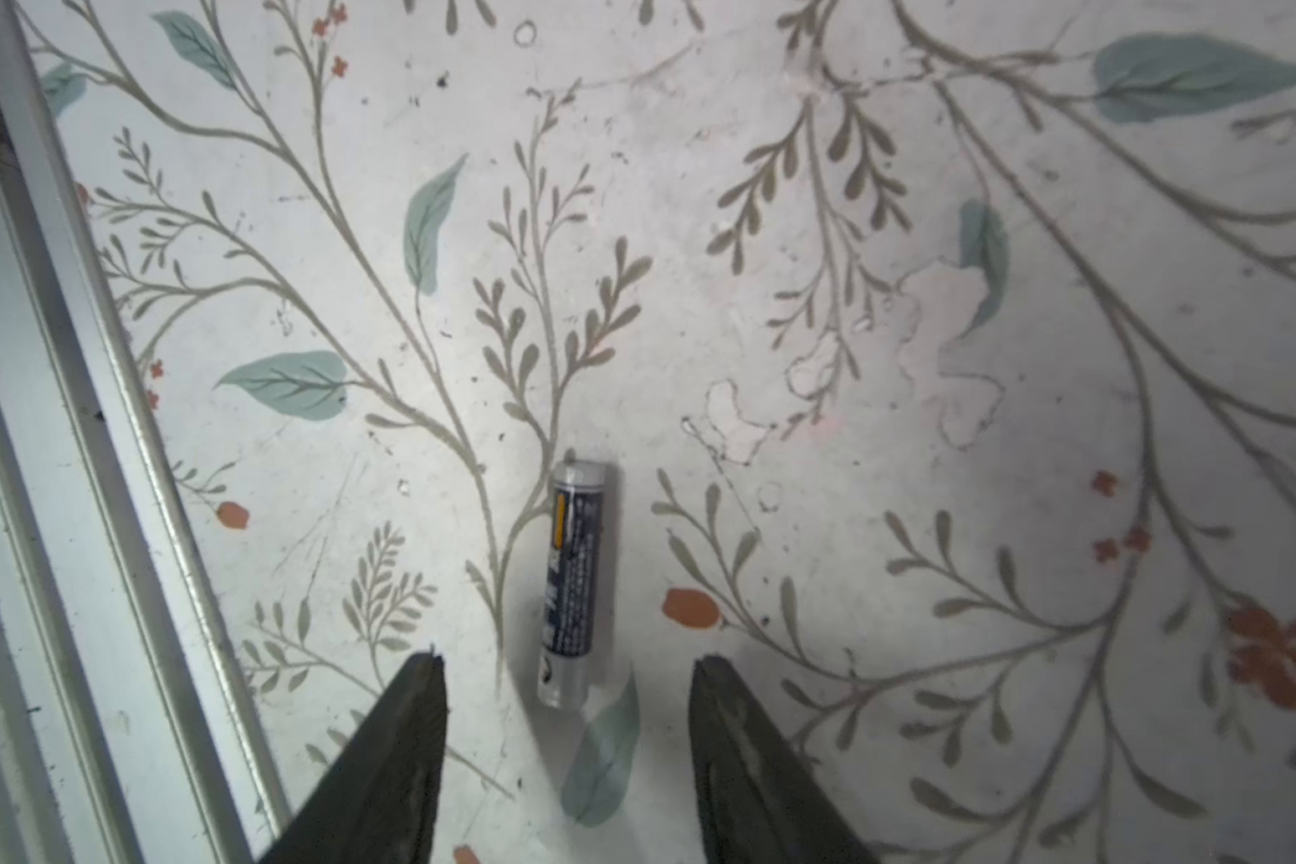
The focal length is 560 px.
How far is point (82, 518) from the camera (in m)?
0.140
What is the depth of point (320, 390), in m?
0.126
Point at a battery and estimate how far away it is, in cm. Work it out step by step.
Location: (576, 477)
Edge pixels: (561, 708), (580, 462)
Apparent size = √((580 − 561)² + (708 − 462)²) = 247 px
True size ≈ 4.7 cm
Depth = focal length × true size ÷ apparent size = 560 × 4.7 ÷ 247 = 10.7 cm
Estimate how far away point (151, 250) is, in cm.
13.7
